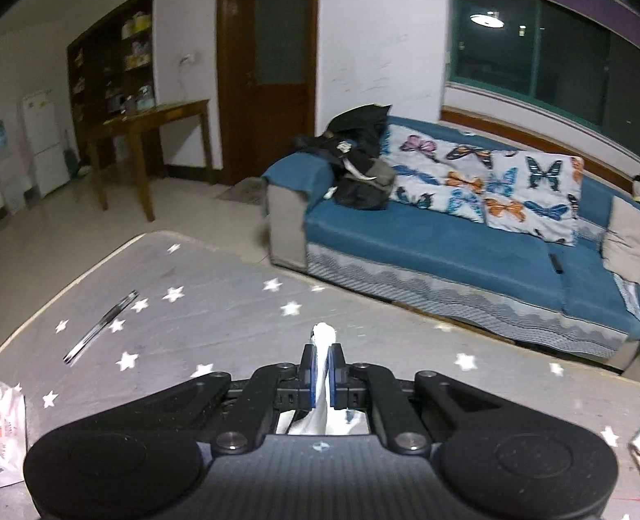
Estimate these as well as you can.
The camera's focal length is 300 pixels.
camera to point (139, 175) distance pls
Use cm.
I'd say 175.4cm.

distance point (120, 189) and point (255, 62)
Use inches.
I get 71.1in.

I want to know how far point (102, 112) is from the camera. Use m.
Depth: 2.975m.

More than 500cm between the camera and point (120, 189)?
No

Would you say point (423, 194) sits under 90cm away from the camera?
No

